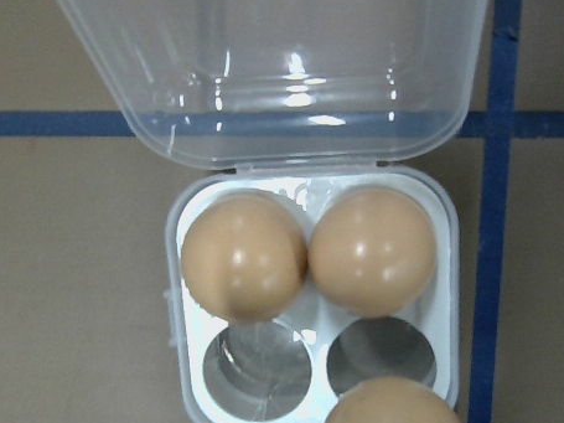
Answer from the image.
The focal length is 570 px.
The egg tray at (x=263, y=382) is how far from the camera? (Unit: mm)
229
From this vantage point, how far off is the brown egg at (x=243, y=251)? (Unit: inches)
7.0
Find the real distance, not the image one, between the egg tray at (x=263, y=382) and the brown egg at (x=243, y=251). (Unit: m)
0.072
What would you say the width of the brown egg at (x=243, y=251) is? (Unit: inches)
1.6
